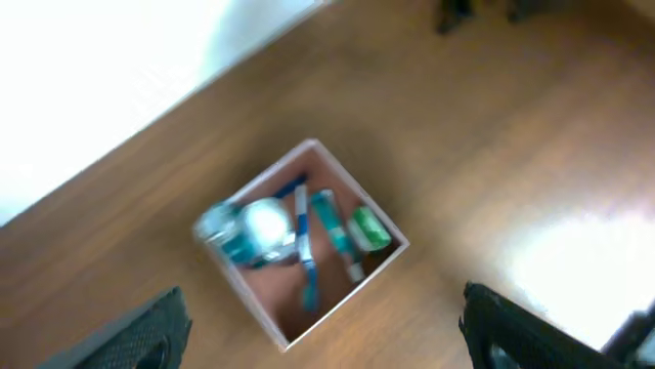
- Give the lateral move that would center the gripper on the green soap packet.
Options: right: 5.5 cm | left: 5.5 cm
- right: 5.5 cm
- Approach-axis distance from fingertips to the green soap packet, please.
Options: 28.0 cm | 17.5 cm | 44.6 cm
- 28.0 cm
